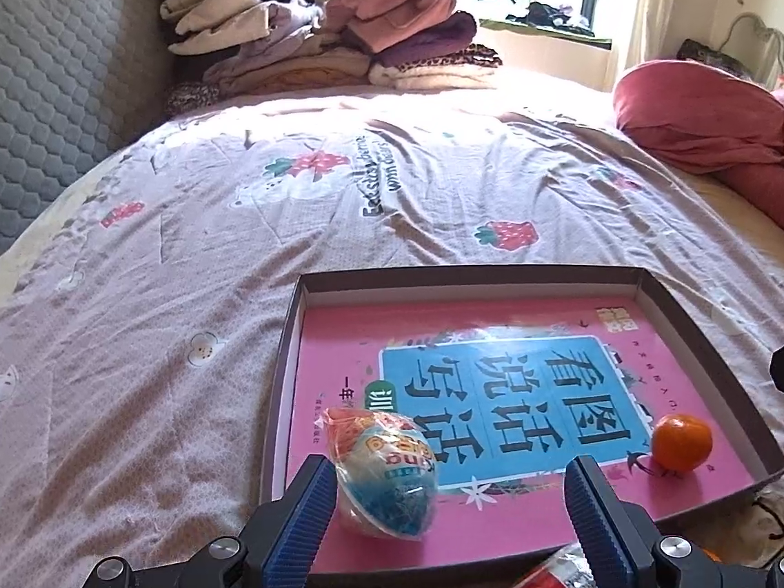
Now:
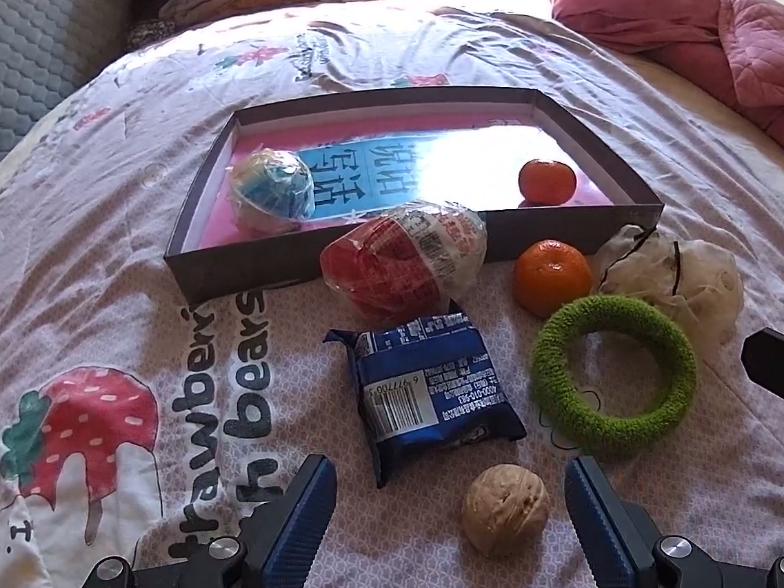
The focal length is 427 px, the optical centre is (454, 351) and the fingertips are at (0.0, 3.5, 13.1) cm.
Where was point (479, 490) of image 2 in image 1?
out of view
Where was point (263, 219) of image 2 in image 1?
[384, 536]
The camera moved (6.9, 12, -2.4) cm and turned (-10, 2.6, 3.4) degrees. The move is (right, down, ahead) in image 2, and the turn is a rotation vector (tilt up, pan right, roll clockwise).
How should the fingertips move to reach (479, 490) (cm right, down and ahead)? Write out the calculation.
Match in image 1: out of view, so can't triangulate
Depth by eye: about 15.0 cm
Right of the camera: about 0.9 cm
Down from the camera: about 5.1 cm
Offset = (right, down, depth) - fingertips = (0.9, 5.1, 15.0) - (0.0, 3.5, 13.1) = (0.9, 1.6, 1.9) cm
Between the fingers? no
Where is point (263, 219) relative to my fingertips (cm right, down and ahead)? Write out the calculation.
Match in image 1: (384, 536)
Lens distortion: too large to triangulate
Depth by eye: about 20.1 cm
Right of the camera: about -10.1 cm
Down from the camera: about -7.0 cm
Offset = (right, down, depth) - fingertips = (-10.1, -7.0, 20.1) - (0.0, 3.5, 13.1) = (-10.1, -10.5, 7.0) cm
Between the fingers? no
